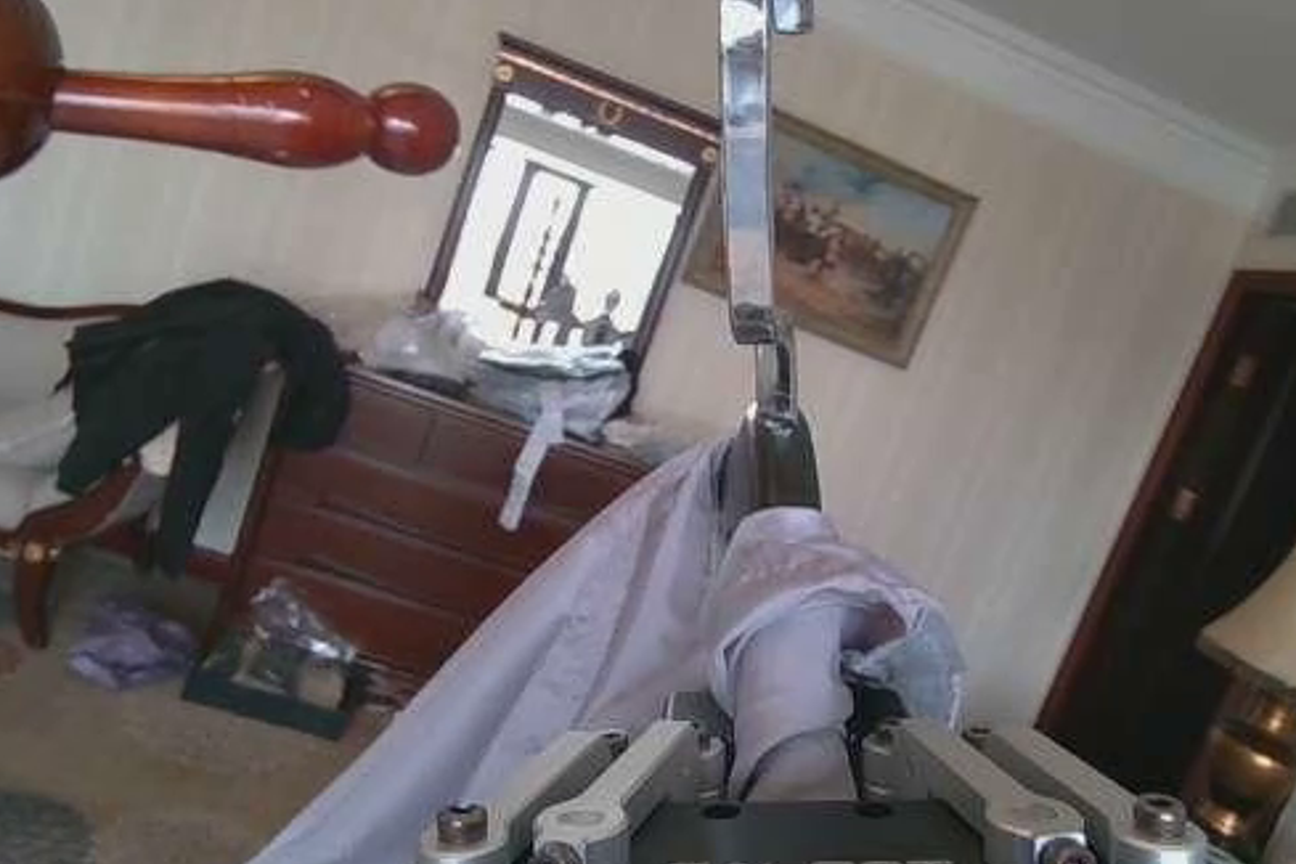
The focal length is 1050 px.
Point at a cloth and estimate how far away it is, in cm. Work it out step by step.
Pixel: (181, 364)
Endpoints: (81, 491), (295, 309)
Size in pixels = √((295 − 81)² + (491 − 309)²) = 281 px
Actual size ≈ 67.4 cm
Depth = focal length × actual size / size in pixels = 1050 × 67.4 / 281 = 251.9 cm
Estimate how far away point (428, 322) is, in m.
2.946
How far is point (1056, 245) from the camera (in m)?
3.544
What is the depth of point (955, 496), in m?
3.683
